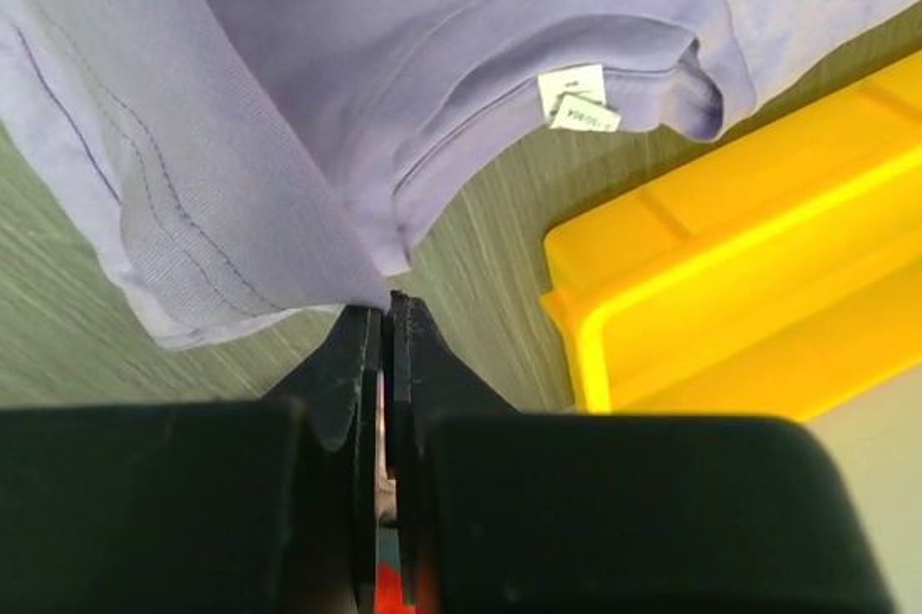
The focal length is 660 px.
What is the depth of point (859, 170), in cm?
27.6
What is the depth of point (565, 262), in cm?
30.6
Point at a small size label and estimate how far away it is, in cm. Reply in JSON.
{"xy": [577, 114], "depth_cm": 25.9}
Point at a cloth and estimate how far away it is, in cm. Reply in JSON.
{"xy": [253, 42], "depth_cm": 21.2}
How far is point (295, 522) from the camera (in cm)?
3.9
